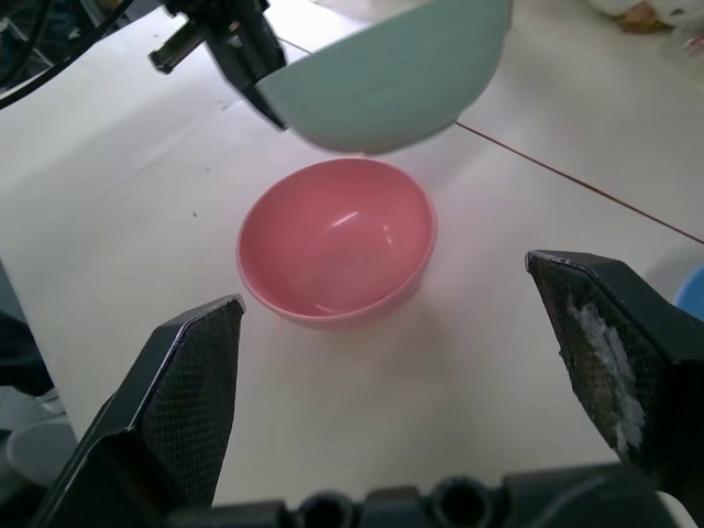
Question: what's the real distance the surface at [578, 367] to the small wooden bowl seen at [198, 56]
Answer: Not visible

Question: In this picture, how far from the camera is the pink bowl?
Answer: 334 millimetres

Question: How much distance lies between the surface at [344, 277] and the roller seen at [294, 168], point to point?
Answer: Can't see any roller

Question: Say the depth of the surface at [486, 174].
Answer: 366 millimetres

